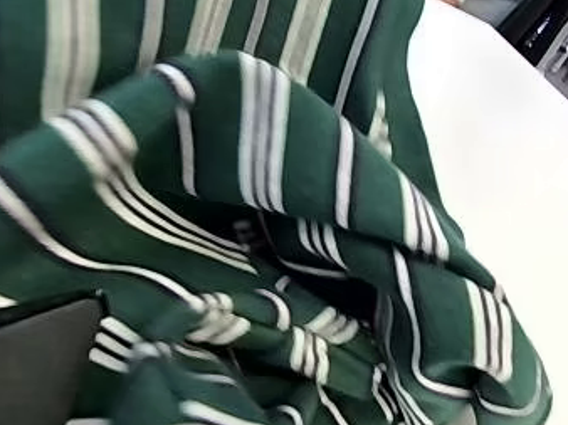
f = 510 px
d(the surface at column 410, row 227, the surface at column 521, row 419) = 7.0 centimetres
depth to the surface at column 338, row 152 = 13.6 centimetres
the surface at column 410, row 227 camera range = 13.6 centimetres
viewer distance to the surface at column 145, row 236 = 14.2 centimetres
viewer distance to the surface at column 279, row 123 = 13.6 centimetres
